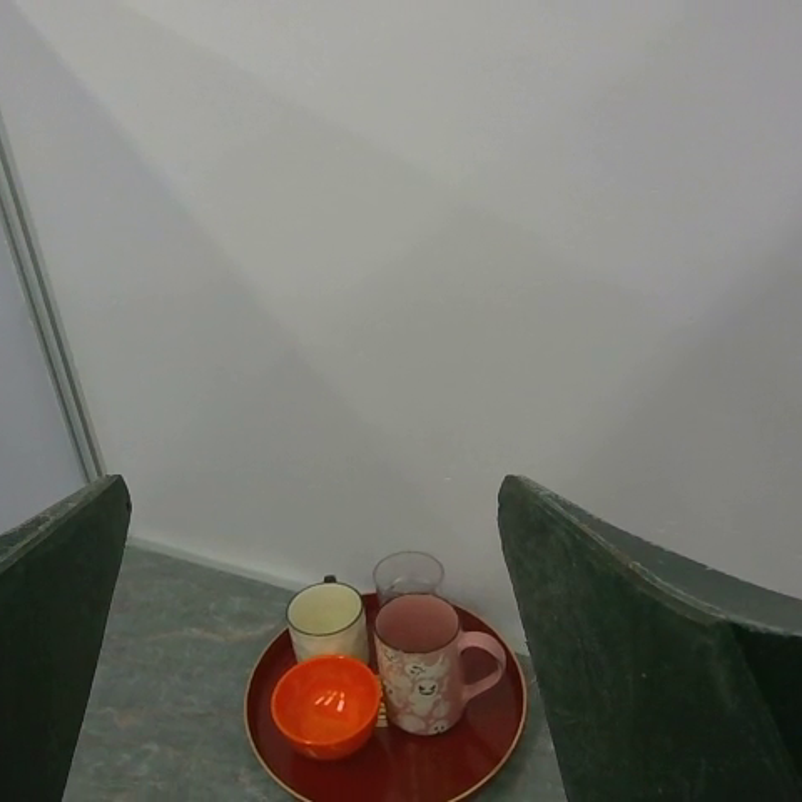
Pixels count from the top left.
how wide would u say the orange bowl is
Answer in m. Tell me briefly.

Something like 0.108 meters.

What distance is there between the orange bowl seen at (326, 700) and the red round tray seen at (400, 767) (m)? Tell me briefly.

Roughly 0.097 meters.

